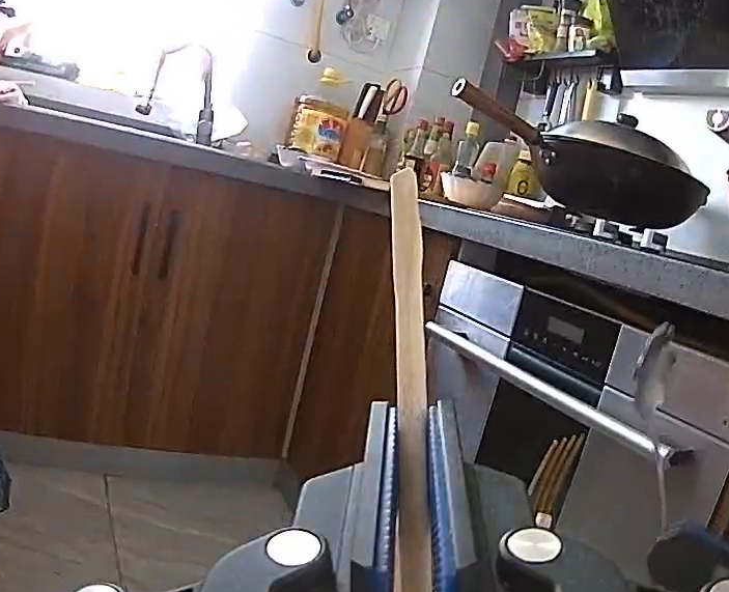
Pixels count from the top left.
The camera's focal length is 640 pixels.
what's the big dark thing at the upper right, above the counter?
a wok with a lid
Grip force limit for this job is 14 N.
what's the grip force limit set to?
14 N
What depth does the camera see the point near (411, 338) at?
Roughly 0.4 ft
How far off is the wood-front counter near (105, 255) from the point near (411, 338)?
Roughly 4.2 ft
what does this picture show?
A gripper holding a thin wooden stick in a kitchen with wood cabinets and a steel-fronted appliance.
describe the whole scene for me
It's a kitchen seen from a gripper that's holding a long, thin piece of wood upright. Brown wood-front cabinets run along the left under a grey countertop with a sink, bottles and a knife block. On the right, a lidded wok sits above a stainless steel appliance with a bar handle.
